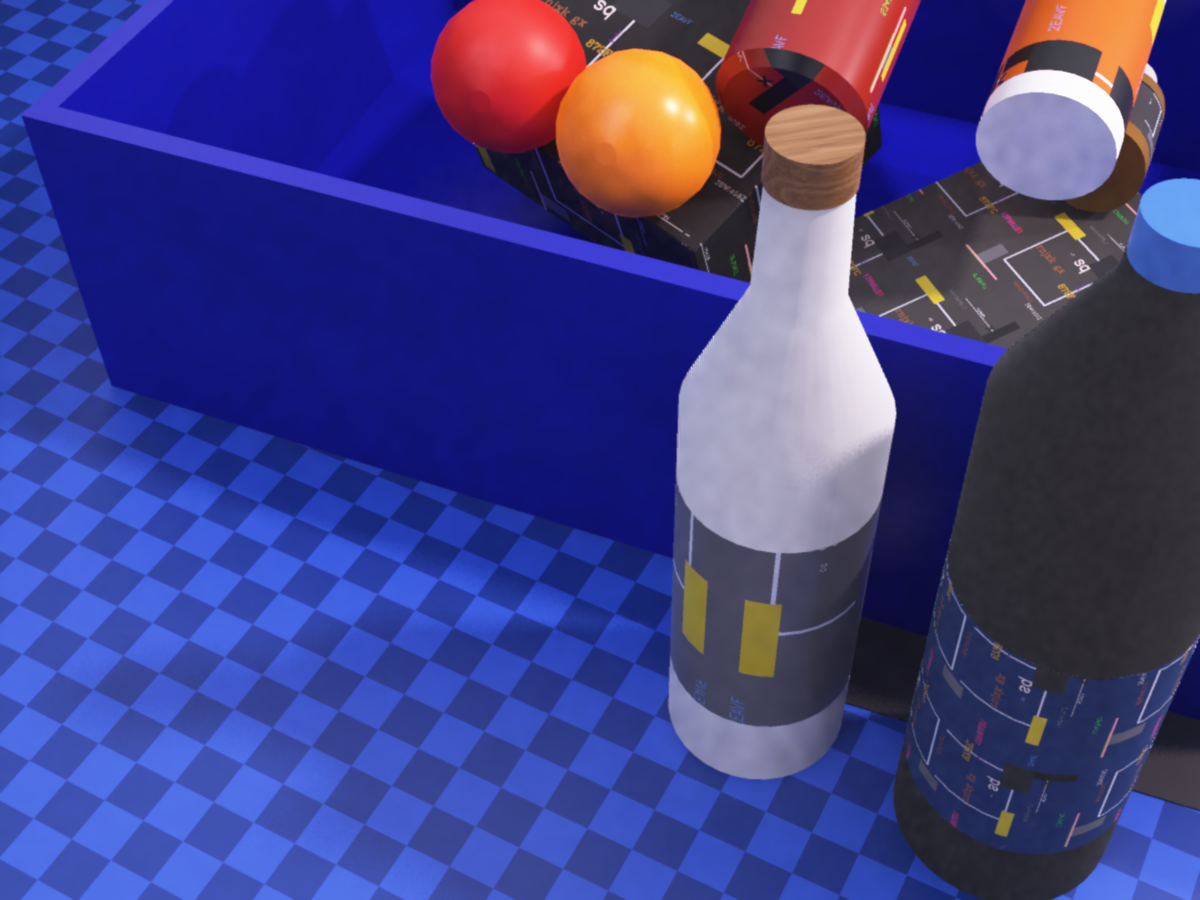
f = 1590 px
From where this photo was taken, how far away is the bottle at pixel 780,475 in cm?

53.3 cm.

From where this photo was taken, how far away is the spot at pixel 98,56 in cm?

74.3 cm.

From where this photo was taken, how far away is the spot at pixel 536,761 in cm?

67.8 cm.

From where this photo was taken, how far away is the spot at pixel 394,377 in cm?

73.8 cm.

